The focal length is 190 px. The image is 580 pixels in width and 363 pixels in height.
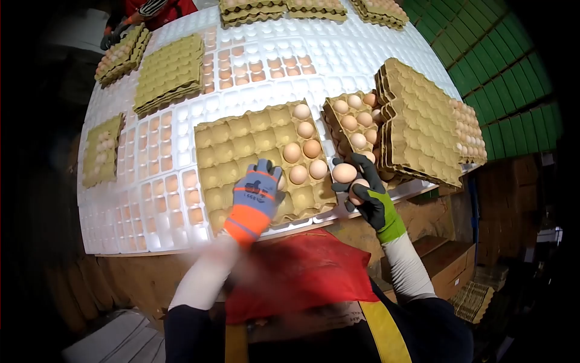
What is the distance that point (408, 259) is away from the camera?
0.931 feet

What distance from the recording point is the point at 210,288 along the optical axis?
0.856 feet

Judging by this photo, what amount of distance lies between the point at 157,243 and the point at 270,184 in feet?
1.522

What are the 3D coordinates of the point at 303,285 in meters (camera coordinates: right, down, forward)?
(0.023, 0.138, 0.218)

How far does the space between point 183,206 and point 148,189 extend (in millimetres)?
156

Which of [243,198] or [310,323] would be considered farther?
[243,198]

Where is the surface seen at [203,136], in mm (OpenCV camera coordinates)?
(-209, -115, 430)

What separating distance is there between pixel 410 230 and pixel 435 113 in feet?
4.550

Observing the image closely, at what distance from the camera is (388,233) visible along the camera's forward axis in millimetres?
320

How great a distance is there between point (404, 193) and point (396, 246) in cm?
31.7

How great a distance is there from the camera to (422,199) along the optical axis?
1.384 meters

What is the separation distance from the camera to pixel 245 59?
1.922ft

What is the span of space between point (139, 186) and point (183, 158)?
210 millimetres

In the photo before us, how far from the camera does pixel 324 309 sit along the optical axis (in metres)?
0.172

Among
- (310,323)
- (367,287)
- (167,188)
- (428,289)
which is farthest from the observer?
(167,188)

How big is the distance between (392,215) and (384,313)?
0.670 feet

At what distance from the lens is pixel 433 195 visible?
1.015 m

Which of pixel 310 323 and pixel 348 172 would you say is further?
pixel 348 172

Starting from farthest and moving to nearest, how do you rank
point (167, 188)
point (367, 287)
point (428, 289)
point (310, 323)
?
1. point (167, 188)
2. point (428, 289)
3. point (367, 287)
4. point (310, 323)

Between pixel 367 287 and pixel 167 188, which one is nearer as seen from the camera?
pixel 367 287

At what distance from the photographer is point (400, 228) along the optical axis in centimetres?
31.0

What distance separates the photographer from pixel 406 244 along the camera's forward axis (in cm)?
29.8

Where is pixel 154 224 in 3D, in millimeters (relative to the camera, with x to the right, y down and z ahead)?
(-436, 143, 487)
